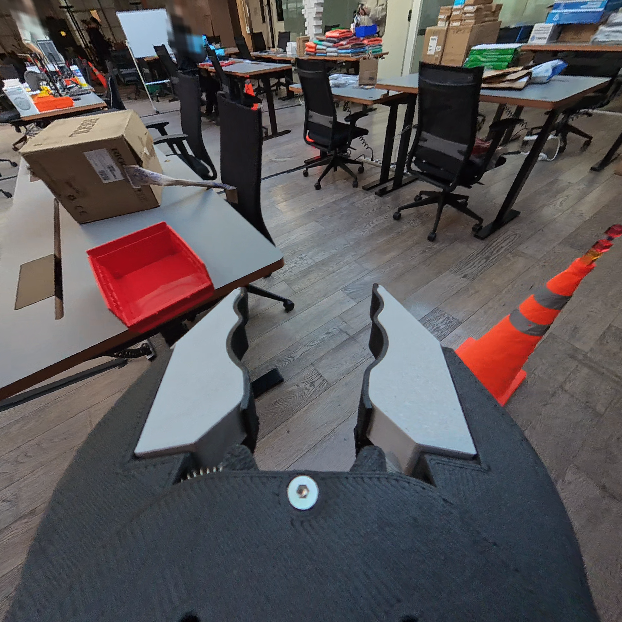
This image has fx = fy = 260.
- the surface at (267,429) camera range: 46.8 inches
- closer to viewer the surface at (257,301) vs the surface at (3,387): the surface at (3,387)
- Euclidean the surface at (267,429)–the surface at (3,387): 34.1 inches
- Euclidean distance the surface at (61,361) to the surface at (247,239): 22.1 inches
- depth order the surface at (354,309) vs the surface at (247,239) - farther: the surface at (354,309)
